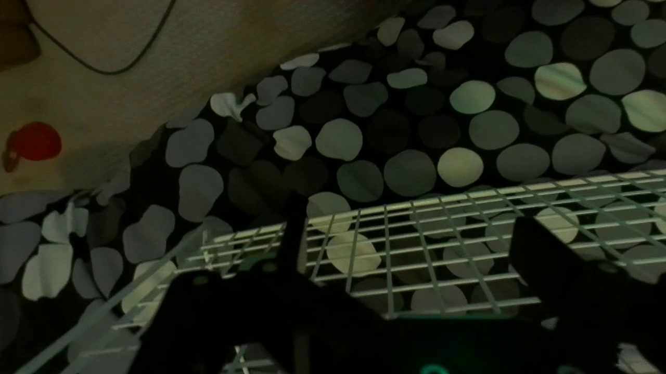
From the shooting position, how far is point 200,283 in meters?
0.105

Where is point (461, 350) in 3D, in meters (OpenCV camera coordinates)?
(0.028, 0.036, 0.085)

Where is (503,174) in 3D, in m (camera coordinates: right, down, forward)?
(0.156, -0.013, 0.355)

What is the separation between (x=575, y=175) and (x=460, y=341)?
0.318 meters

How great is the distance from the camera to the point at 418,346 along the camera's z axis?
0.077 metres

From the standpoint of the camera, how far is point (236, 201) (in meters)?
0.408

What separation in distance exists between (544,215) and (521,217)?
18.0cm

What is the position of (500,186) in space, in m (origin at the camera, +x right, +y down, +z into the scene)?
(0.153, -0.002, 0.354)

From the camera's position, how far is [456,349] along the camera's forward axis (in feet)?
0.279

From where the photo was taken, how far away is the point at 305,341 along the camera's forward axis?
97 millimetres

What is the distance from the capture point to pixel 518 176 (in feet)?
1.153

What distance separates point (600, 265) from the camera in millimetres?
117

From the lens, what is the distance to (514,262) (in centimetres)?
15.8

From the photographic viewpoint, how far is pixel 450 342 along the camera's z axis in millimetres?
87
